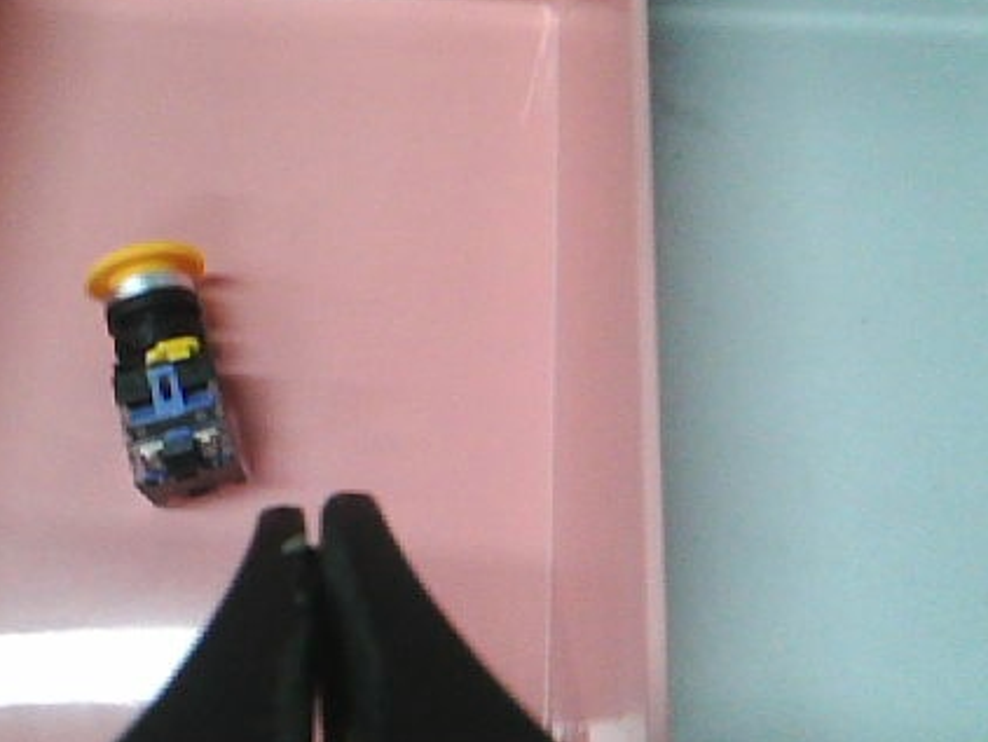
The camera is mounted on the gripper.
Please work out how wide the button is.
31 mm
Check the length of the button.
79 mm
